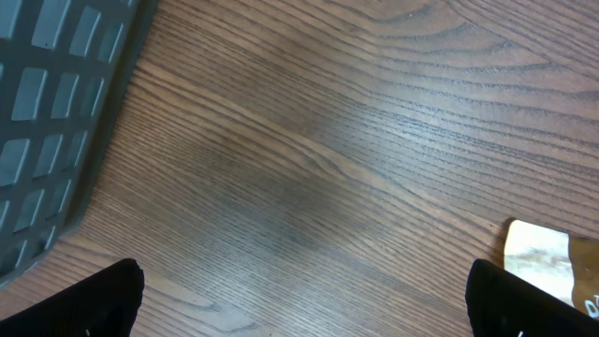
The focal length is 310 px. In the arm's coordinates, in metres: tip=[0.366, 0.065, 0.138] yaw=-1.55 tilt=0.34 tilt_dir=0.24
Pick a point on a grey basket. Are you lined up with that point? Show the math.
Grey basket: pixel (71, 40)
Going straight down, the gripper lands at: (313, 188)
Error right in the picture ≈ -0.122 m
Error up in the picture ≈ 0.089 m
Picture right, in the arm's axes = (cos(yaw), sin(yaw)) = (cos(-1.55), sin(-1.55)) = (0.021, -1.000)
Picture up, in the arm's axes = (-sin(yaw), cos(yaw)) = (1.000, 0.021)
Move = error right × picture right + error up × picture up = -0.122 × (0.021, -1.000) + 0.089 × (1.000, 0.021) = (0.086, 0.124) m
Goal = tip + move = (0.366, 0.065) + (0.086, 0.124) = (0.452, 0.189) m
Length of the move = √(0.086² + 0.124²) = 0.151 m
Lined up (within 0.02 m)? 0.151 ≥ 0.02, so no
